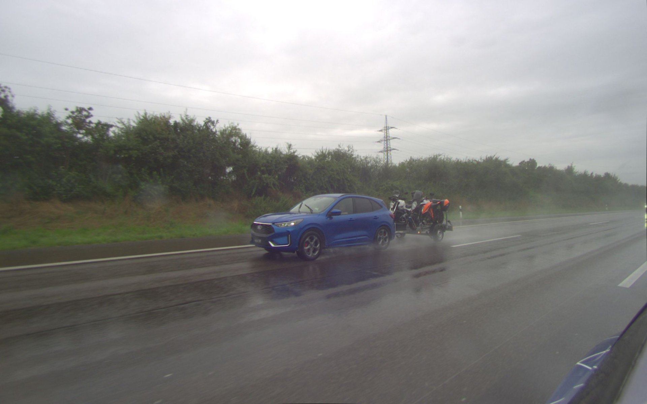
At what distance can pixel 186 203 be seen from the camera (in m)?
17.6

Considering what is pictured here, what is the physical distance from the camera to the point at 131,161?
17199mm

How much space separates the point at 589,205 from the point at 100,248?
2995 inches

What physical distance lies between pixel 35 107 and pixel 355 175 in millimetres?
20631

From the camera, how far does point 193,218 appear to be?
1642cm

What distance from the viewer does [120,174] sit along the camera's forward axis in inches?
628

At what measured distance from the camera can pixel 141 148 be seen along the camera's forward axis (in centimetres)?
1656

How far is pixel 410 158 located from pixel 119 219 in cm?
2791

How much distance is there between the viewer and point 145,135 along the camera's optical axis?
680 inches

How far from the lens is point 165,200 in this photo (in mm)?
16990

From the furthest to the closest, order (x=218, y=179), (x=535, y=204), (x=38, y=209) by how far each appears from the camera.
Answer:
(x=535, y=204) > (x=218, y=179) > (x=38, y=209)

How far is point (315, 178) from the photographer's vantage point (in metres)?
24.0

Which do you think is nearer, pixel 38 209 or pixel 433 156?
pixel 38 209

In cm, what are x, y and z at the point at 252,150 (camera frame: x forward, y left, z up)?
(2146, 430, 294)

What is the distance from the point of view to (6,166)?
14.2m

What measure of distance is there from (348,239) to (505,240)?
271 inches

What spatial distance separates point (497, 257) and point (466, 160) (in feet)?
112

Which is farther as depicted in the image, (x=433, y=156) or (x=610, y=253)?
(x=433, y=156)

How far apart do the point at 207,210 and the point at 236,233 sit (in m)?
4.10

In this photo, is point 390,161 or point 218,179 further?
point 390,161

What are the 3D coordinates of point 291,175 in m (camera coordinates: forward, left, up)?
(24.19, 1.97, 1.60)

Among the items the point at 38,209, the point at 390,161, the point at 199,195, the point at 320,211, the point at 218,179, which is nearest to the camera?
the point at 320,211

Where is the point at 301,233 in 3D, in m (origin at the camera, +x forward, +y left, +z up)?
(8.05, 0.44, -0.82)
